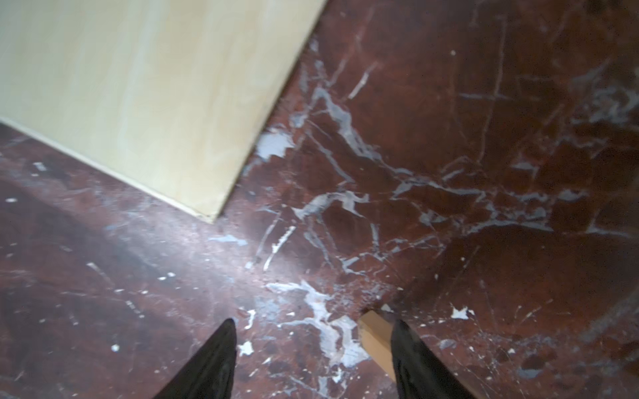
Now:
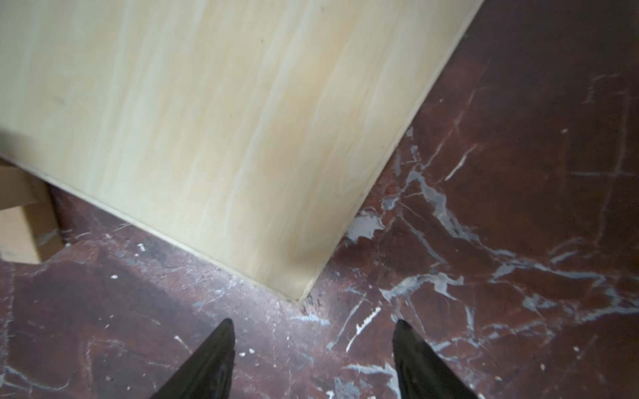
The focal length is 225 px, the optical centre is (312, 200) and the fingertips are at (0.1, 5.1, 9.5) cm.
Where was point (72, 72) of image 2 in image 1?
out of view
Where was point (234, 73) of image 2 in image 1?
out of view
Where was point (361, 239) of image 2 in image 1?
[273, 157]
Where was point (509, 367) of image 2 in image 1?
[409, 278]
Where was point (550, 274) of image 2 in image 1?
[442, 191]
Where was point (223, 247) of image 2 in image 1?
[122, 157]
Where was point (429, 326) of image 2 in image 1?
[339, 242]
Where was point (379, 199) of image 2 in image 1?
[288, 115]
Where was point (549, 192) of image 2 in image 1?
[440, 112]
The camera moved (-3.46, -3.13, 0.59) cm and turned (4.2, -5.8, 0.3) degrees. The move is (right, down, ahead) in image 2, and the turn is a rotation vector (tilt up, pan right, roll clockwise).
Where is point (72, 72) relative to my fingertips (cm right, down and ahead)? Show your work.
Match in image 1: out of view, so can't triangulate
Depth by eye ≈ 8.9 cm
Right of the camera ≈ -9.5 cm
Down from the camera ≈ -4.8 cm
From the fingertips = (right, down, depth) - fingertips = (-9.5, -4.8, 8.9) - (0.1, 5.1, 9.5) = (-9.6, -9.9, -0.6) cm
Between the fingers? no
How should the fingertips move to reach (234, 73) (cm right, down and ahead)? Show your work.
Match in image 1: out of view, so can't triangulate
Depth by eye ≈ 9.3 cm
Right of the camera ≈ -3.2 cm
Down from the camera ≈ -4.9 cm
From the fingertips = (right, down, depth) - fingertips = (-3.2, -4.9, 9.3) - (0.1, 5.1, 9.5) = (-3.3, -10.0, -0.2) cm
Between the fingers? no
